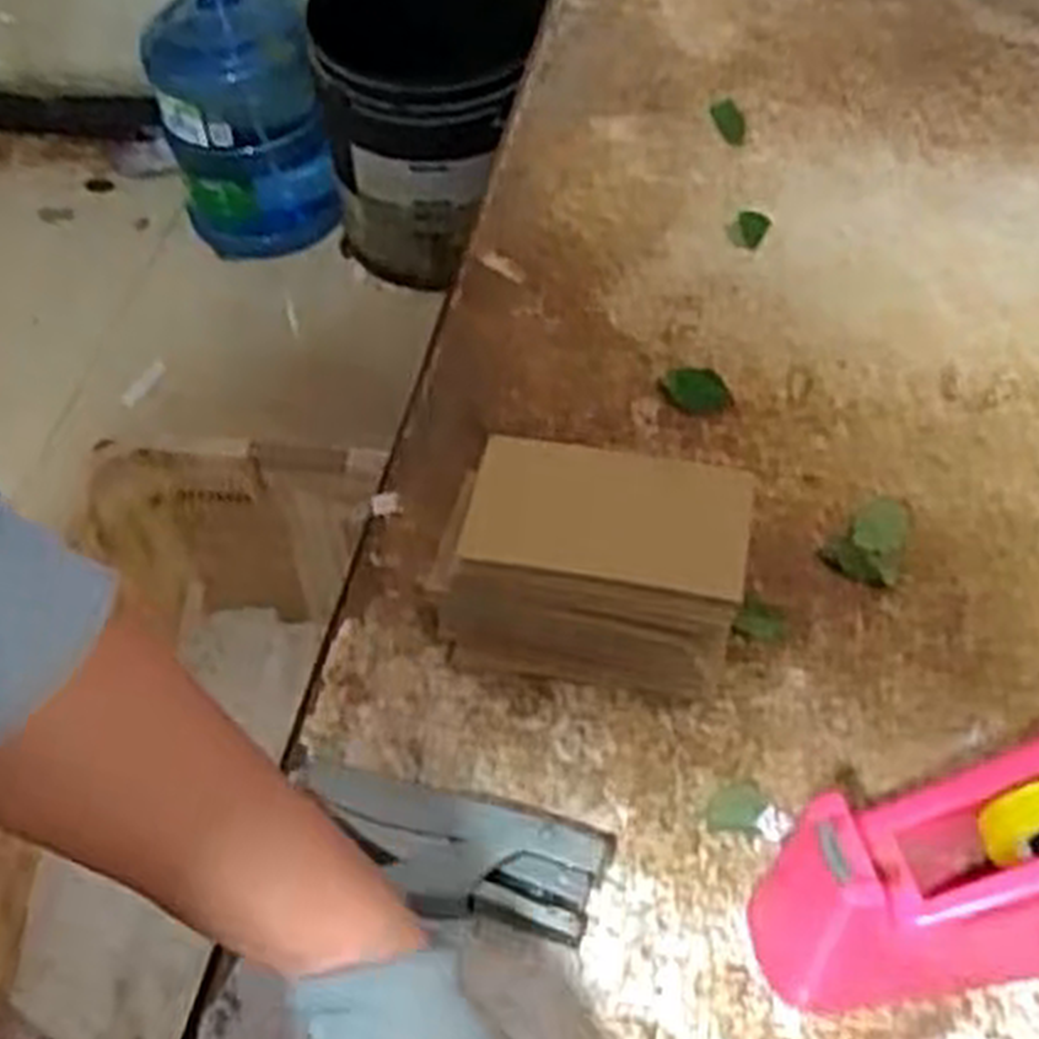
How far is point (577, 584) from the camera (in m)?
0.637
